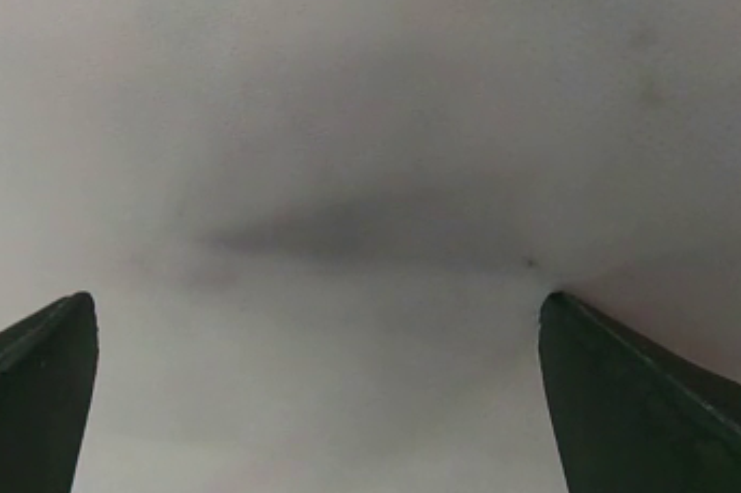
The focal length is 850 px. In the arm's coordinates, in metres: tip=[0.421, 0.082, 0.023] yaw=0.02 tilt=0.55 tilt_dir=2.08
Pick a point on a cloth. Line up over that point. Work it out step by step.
Cloth: pixel (319, 24)
Going straight down, the gripper lands at: (337, 284)
Error right in the picture: about -0.003 m
Error up in the picture: about 0.049 m
Picture right, in the arm's axes = (cos(yaw), sin(yaw)) = (cos(0.02), sin(0.02)) = (1.000, 0.020)
Picture up, in the arm's axes = (-sin(yaw), cos(yaw)) = (-0.020, 1.000)
Move = error right * picture right + error up * picture up = -0.003 * (1.000, 0.020) + 0.049 * (-0.020, 1.000) = (-0.004, 0.049) m
New position = tip + move = (0.421, 0.082) + (-0.004, 0.049) = (0.417, 0.131) m
Length of the move = sqrt((-0.004)^2 + 0.049^2) = 0.049 m
Lined up already (within 0.02 m)? 0.049 >= 0.02, so no
